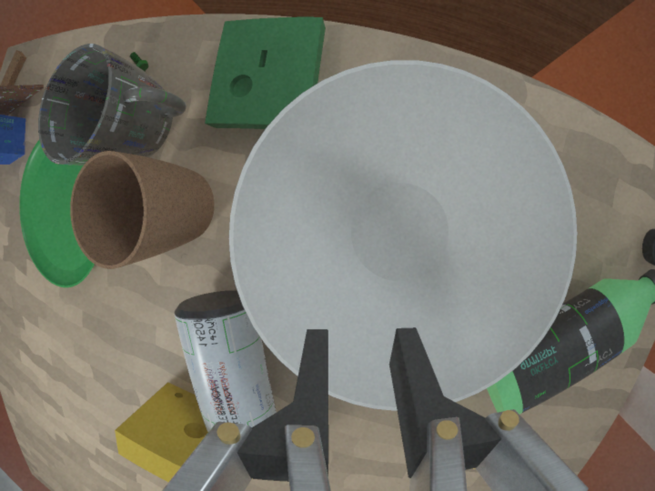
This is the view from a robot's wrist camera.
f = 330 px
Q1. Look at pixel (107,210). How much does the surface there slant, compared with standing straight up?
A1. 2°

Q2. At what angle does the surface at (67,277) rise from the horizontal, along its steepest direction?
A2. 31°

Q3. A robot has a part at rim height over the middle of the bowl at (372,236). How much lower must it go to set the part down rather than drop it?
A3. 80 millimeters

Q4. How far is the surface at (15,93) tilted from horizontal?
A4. 77°

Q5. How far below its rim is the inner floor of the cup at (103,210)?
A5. 96 millimeters

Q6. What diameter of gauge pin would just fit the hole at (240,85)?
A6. 20 millimeters

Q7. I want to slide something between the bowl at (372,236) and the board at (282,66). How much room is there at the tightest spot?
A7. 33 millimeters

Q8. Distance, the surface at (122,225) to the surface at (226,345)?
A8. 130 millimeters

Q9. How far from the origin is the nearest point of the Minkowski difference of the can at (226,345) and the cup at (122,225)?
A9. 43 millimeters

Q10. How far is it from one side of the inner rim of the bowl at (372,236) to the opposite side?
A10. 203 millimeters

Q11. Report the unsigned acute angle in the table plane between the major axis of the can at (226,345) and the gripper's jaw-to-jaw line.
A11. 84°

